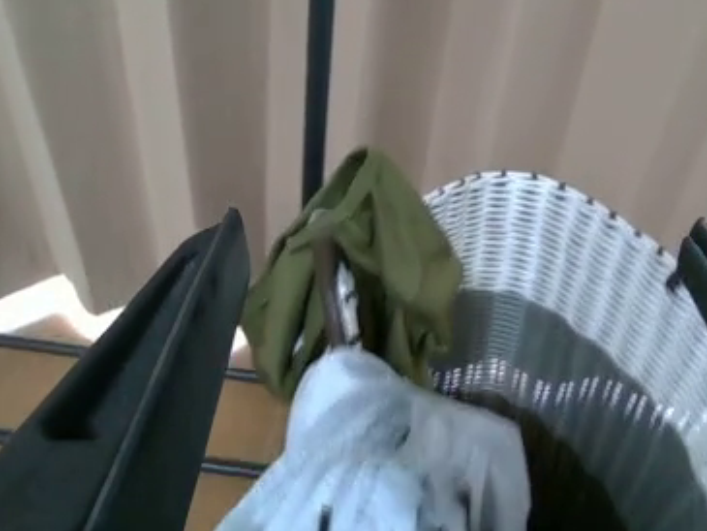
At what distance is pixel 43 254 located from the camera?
955 mm

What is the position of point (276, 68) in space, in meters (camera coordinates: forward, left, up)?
(0.739, 0.087, 0.225)

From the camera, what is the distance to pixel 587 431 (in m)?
0.646

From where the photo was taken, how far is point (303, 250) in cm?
47.8

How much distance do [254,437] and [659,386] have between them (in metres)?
0.484

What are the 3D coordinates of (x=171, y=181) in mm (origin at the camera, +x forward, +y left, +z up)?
(861, 236, 111)

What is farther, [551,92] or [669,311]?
[551,92]

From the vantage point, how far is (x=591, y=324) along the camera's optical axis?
604 mm

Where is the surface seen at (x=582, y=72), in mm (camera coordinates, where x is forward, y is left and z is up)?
(704, -263, 222)

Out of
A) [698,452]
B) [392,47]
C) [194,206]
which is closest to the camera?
[698,452]

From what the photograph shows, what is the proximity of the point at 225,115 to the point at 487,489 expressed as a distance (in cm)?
57.7

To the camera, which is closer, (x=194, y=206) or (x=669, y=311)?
(x=669, y=311)

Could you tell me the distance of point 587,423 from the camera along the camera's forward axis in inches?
25.35

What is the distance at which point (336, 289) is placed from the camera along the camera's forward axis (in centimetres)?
45.3

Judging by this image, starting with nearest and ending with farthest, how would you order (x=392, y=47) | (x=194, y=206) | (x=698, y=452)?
(x=698, y=452), (x=392, y=47), (x=194, y=206)

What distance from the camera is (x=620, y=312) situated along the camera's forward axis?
56.3cm

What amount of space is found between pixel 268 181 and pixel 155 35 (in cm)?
21.9

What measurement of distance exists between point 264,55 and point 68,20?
19.9 cm

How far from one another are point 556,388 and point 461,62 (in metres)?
0.376

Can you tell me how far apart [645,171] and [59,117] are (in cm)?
70.4

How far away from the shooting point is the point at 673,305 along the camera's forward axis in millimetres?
502

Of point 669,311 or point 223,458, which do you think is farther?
point 223,458

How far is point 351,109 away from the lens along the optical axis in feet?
2.451
